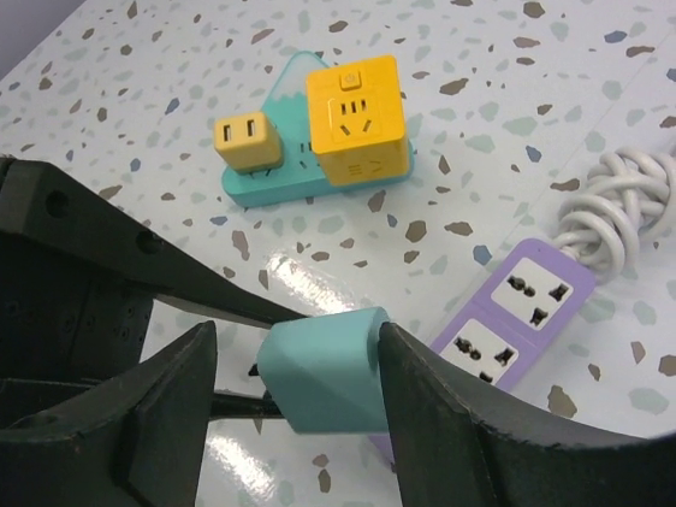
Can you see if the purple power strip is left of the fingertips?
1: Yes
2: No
2
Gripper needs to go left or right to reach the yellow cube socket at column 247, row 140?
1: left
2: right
1
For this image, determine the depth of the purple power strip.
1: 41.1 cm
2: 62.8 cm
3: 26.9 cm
3
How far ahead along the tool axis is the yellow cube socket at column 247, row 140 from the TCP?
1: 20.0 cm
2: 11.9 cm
1
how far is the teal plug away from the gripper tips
1.2 cm
